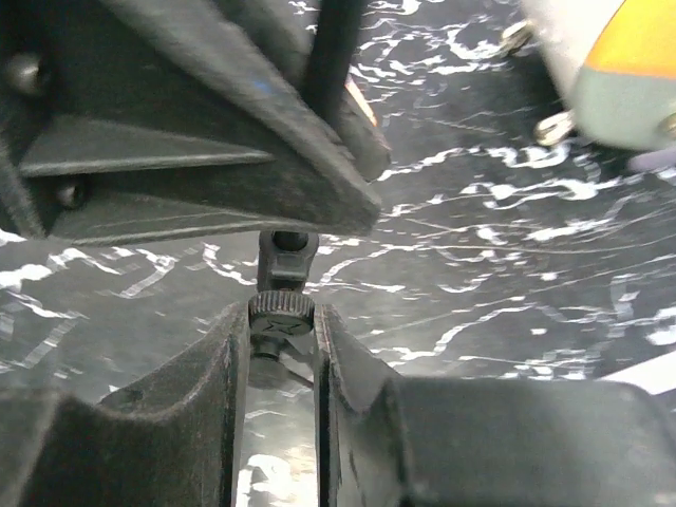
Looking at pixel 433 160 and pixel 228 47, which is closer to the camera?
pixel 228 47

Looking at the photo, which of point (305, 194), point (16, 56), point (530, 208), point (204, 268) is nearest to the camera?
point (16, 56)

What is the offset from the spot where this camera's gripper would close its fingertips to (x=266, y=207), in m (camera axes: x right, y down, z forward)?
(0.001, -0.030, -0.038)

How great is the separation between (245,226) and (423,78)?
38.0cm

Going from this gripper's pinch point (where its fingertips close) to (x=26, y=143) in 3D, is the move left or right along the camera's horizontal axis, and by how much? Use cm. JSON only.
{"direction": "left", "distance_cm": 3.9}

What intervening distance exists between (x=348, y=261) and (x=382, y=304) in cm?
4.0

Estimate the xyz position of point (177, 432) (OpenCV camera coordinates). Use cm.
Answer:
(-2.1, 2.4, 5.9)

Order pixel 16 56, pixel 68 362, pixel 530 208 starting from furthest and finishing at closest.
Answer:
pixel 530 208
pixel 68 362
pixel 16 56

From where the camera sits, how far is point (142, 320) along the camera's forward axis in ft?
0.922

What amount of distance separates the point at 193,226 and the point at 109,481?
0.070 metres

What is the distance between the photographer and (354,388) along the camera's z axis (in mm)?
77

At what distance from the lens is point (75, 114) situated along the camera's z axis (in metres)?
0.086

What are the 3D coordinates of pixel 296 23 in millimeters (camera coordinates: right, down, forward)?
(-9, -50, 99)

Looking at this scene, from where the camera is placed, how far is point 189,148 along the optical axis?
91mm

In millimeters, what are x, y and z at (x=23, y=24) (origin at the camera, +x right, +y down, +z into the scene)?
(-51, -37, 71)

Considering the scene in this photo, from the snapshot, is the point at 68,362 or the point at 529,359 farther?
the point at 529,359

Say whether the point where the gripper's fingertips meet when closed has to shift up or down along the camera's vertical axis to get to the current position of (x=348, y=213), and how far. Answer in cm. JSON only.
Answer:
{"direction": "up", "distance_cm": 2.9}

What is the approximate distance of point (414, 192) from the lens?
14.67 inches

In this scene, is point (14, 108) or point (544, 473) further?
point (14, 108)

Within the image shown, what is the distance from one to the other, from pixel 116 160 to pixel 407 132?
1.130 ft

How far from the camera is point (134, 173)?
10.0 cm

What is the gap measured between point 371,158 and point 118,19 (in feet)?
0.224

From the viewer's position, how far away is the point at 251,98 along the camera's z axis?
81 millimetres

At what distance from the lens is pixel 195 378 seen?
8.1cm

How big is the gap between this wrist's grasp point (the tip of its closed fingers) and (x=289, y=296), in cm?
1.3

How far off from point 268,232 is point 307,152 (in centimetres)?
5.4

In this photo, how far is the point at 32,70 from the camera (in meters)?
0.073
